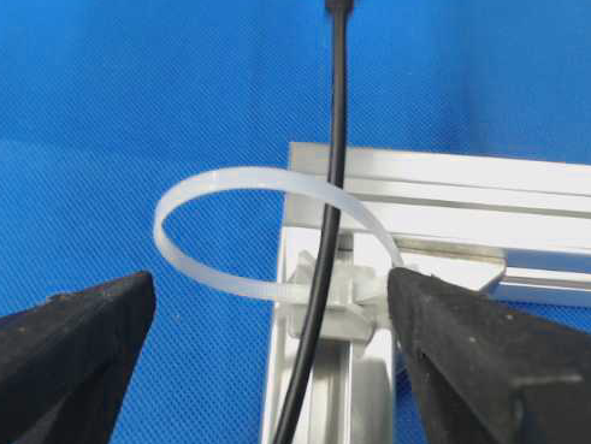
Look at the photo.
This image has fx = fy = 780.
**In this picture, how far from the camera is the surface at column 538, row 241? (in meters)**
0.197 meters from the camera.

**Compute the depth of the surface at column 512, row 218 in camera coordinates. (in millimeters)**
Its depth is about 202 millimeters.

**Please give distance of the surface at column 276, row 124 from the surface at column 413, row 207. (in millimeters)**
That's roughly 74 millimeters.

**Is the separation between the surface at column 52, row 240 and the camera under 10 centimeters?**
no

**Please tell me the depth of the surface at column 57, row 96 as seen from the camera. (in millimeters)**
About 264 millimeters from the camera.

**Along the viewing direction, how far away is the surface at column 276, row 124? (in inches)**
I'd estimate 10.2 inches.

